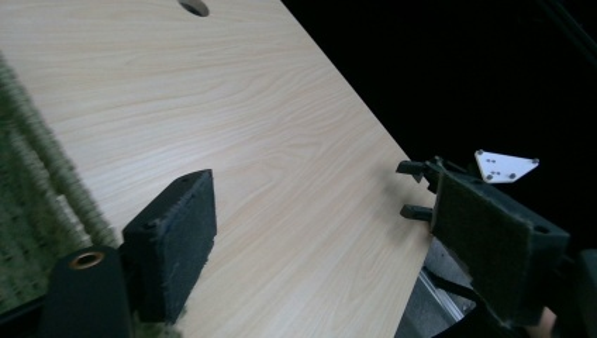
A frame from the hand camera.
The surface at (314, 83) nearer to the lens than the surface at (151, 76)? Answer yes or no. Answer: No
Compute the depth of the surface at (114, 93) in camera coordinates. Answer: Around 29.9cm.
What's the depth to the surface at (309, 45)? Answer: Close to 62.2cm.
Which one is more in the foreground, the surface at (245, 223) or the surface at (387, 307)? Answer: Pretty sure it's the surface at (245, 223).
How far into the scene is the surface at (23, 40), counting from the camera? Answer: About 27.1cm.
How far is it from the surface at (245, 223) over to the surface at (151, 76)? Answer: 19.3cm or so.
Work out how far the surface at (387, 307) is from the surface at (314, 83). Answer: Roughly 37.8cm in a straight line.
